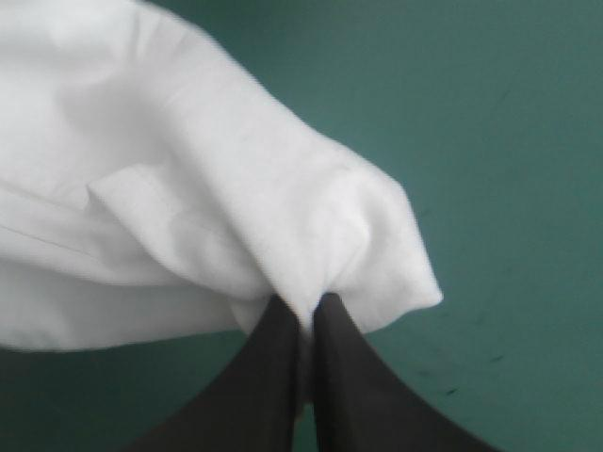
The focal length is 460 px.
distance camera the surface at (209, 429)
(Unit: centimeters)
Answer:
roughly 6.4 cm
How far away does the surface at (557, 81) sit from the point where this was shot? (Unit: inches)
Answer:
roughly 11.3 in
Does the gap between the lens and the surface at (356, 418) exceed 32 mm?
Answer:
yes
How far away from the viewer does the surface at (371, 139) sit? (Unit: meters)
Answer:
roughly 0.280 m
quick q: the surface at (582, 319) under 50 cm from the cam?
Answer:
yes
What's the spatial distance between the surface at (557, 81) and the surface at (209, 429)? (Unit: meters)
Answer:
roughly 0.298 m
